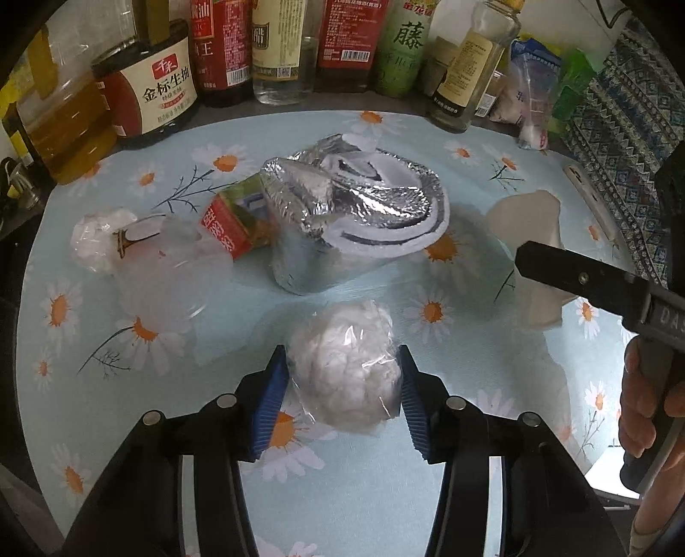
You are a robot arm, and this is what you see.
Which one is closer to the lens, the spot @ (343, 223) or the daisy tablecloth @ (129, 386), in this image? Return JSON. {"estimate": "spot @ (343, 223)"}
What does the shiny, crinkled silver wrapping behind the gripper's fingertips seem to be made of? Foil or foil-like film.
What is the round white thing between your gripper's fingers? It's a clear plastic bag bundled around something white and lumpy.
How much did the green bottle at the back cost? Can't tell from the photo.
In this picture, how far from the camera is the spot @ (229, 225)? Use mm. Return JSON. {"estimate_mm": 142}
